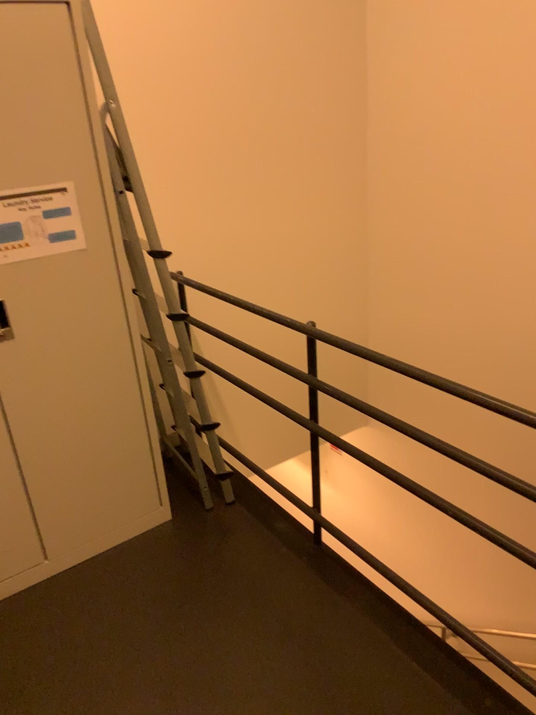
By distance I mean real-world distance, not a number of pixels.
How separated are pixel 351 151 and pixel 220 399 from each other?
58.7 inches

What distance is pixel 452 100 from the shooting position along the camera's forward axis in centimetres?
265

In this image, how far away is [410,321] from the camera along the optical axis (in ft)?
10.6

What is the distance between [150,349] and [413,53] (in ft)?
6.00

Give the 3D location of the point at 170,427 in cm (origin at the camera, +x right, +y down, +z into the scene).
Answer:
(-41, 33, 251)

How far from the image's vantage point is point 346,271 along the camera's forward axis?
3377 millimetres

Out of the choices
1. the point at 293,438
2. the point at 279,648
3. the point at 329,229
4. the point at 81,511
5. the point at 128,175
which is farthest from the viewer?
the point at 293,438

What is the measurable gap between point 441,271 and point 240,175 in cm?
109

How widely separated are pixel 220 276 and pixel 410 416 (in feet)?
4.36

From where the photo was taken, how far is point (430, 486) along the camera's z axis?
3.11 meters

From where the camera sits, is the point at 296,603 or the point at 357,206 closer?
the point at 296,603

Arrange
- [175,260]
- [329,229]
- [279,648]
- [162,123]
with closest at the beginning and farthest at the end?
[279,648], [162,123], [175,260], [329,229]

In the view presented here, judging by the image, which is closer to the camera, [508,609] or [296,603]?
[296,603]

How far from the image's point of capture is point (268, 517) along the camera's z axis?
2422 mm

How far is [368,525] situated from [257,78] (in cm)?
284

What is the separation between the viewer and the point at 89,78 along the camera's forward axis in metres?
1.81

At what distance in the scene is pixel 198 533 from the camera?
2.36 m

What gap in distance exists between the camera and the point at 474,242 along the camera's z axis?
274 centimetres

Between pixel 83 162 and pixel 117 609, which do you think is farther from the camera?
pixel 117 609

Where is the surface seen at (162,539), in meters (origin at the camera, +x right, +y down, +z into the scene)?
(-0.41, 0.75, 2.34)

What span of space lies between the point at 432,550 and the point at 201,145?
8.67 ft

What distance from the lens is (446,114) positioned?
269 cm

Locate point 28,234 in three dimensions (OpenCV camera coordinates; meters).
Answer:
(-0.74, -0.36, 1.83)
